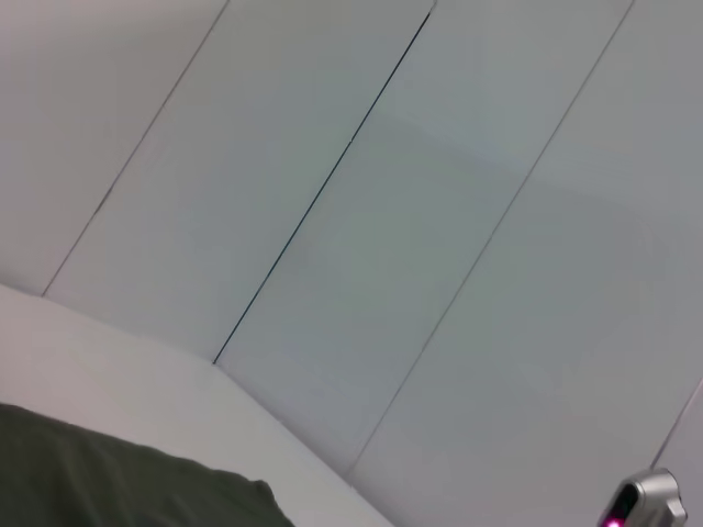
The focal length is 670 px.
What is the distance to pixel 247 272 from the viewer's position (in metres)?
1.327

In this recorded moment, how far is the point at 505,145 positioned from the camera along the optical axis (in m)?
1.186

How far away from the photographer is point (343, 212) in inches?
52.14

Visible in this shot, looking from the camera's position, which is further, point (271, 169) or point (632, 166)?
point (271, 169)

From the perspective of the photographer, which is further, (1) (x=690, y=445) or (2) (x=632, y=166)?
(2) (x=632, y=166)

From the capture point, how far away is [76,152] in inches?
40.08

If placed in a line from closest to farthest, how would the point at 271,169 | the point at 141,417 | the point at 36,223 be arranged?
the point at 141,417 → the point at 36,223 → the point at 271,169

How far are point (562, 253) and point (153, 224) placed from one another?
2.232ft

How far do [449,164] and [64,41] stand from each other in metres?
0.664

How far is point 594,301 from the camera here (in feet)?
3.317

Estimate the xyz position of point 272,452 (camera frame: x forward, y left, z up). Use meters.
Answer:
(1.003, 0.107, -0.276)

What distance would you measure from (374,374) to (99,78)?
64.7 cm

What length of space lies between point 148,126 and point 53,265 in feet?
0.871

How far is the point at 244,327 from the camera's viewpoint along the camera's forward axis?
1.355 metres

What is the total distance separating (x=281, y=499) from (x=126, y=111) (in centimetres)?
62.7

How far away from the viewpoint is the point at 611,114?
43.46 inches

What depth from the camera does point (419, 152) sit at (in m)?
1.277

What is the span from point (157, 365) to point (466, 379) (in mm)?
496

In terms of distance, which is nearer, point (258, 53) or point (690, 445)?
point (690, 445)

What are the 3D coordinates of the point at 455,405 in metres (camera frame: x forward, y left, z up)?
(1.068, -0.176, -0.219)

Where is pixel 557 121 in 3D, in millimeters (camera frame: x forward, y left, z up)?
(1148, -363, 251)

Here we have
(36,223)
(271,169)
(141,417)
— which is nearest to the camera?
(141,417)

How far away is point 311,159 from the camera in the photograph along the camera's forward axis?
4.322 feet
